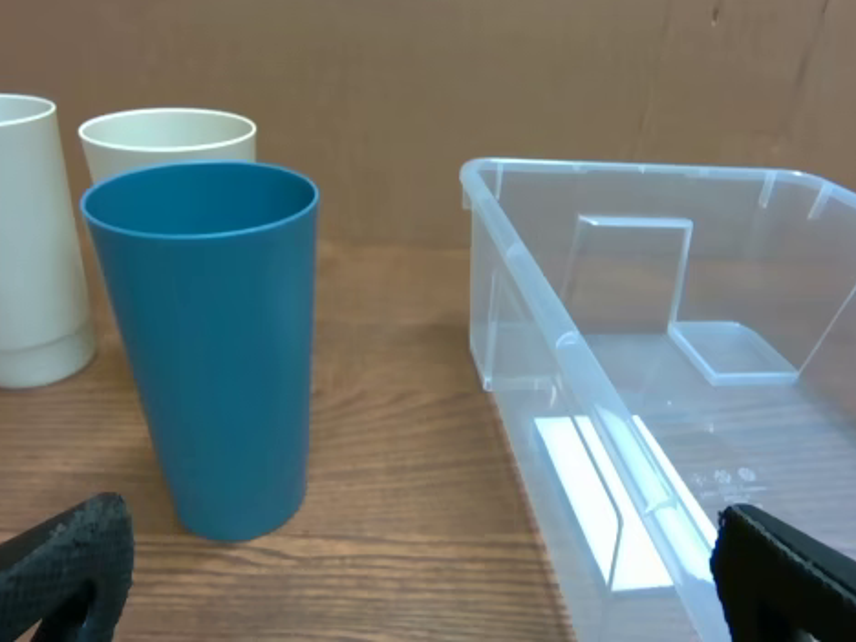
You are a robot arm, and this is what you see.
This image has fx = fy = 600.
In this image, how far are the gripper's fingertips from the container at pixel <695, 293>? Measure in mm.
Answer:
418 millimeters
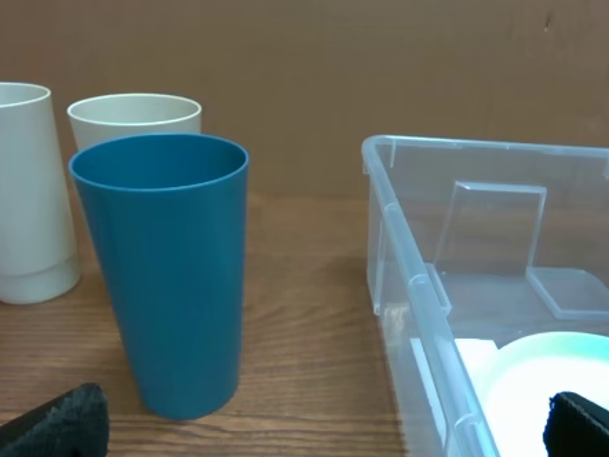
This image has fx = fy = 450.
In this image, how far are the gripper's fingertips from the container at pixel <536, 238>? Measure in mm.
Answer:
422 millimeters
